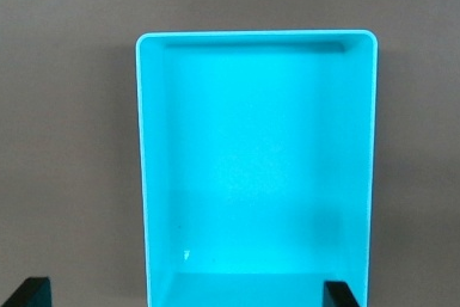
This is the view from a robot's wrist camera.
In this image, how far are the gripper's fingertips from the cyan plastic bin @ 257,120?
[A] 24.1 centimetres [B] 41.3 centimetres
[B]
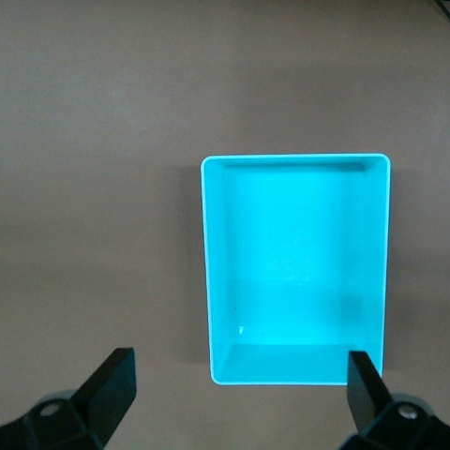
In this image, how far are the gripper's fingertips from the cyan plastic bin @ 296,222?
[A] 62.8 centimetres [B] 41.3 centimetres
[B]
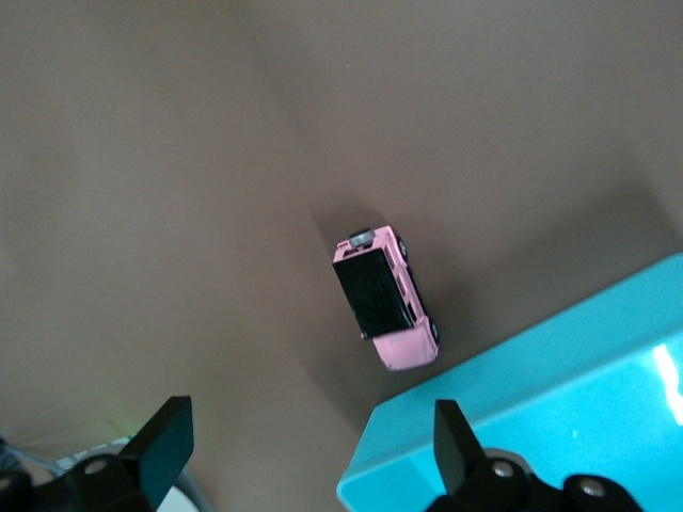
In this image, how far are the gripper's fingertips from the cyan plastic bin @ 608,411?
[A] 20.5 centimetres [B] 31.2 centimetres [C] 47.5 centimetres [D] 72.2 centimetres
[B]
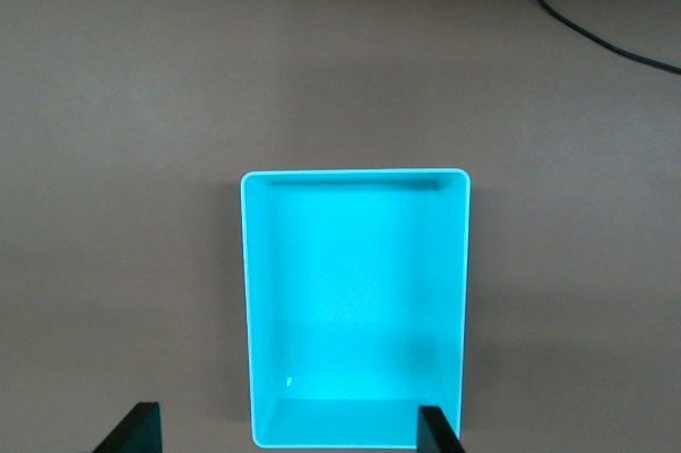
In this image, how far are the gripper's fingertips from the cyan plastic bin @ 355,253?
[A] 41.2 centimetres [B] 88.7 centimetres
[A]
